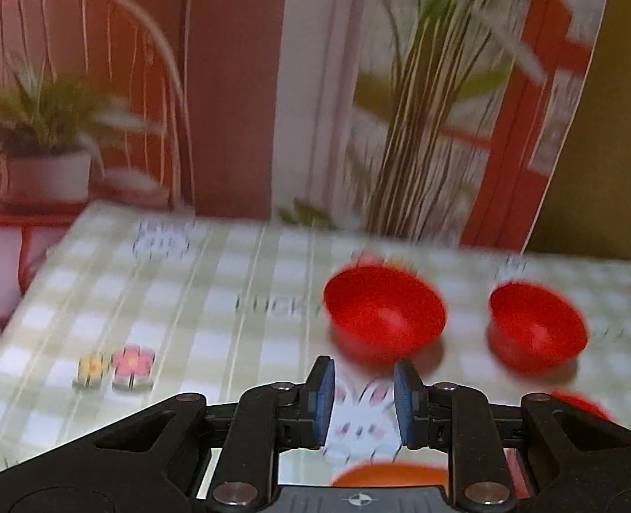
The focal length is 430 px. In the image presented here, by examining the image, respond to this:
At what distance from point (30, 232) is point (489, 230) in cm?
68.9

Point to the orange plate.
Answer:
(389,476)

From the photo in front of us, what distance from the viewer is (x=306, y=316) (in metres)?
0.42

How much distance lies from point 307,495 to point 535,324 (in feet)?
1.42

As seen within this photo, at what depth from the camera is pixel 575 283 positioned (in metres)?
0.52

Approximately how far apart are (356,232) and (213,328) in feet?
0.90

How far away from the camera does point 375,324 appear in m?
0.42

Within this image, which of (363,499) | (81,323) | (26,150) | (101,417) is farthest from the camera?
(26,150)

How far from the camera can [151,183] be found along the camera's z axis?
551 millimetres

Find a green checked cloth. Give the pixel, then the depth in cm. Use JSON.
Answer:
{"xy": [169, 314], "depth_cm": 40.4}

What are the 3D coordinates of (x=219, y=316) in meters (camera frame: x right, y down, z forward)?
(-0.093, 0.057, 0.410)

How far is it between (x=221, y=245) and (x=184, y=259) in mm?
49

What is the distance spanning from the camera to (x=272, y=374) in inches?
14.25

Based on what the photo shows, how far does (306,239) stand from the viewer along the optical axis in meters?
0.53

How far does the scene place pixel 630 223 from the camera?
1.824 feet

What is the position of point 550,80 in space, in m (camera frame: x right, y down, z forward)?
(0.277, -0.217, 0.439)

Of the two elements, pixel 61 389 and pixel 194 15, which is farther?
pixel 194 15

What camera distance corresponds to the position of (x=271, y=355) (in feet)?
1.24

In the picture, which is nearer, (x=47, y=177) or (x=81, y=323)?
(x=81, y=323)
